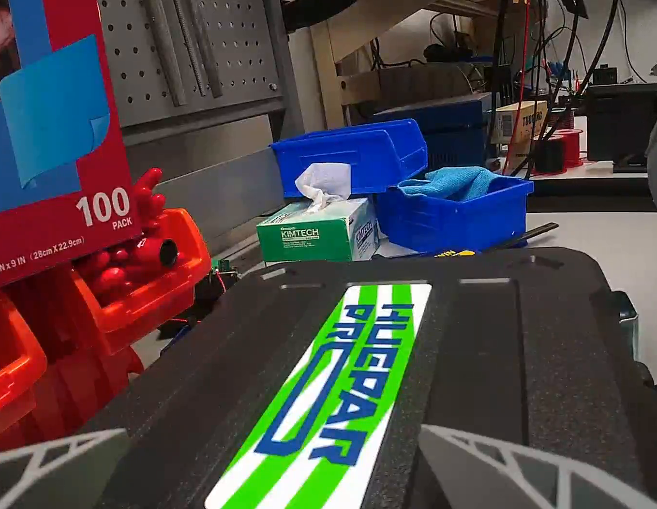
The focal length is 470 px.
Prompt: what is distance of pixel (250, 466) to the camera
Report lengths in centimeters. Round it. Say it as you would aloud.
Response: twelve centimetres

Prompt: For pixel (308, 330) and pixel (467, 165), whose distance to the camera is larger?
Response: pixel (467, 165)

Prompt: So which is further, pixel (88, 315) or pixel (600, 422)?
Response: pixel (88, 315)

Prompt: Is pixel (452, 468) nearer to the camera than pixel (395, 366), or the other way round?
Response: pixel (452, 468)

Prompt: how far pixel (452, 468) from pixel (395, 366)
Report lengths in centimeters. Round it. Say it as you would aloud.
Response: seven centimetres

